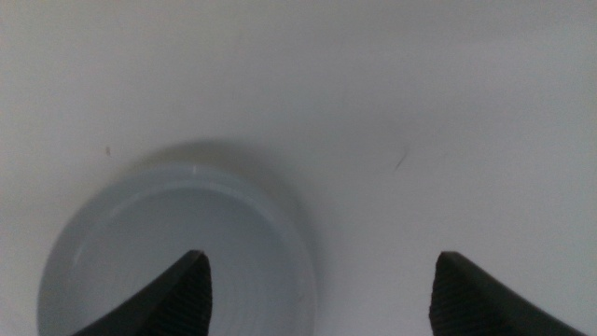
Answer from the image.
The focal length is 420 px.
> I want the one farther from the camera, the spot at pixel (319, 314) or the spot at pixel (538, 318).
The spot at pixel (319, 314).
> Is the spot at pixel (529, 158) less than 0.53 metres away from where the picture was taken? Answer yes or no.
Yes.
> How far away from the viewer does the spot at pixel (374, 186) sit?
0.281 metres.
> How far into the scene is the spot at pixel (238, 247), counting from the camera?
0.283 metres.
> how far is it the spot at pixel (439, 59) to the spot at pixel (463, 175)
0.081 metres.
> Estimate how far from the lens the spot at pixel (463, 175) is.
0.273 metres.
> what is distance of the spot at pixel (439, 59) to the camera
0.290 metres.
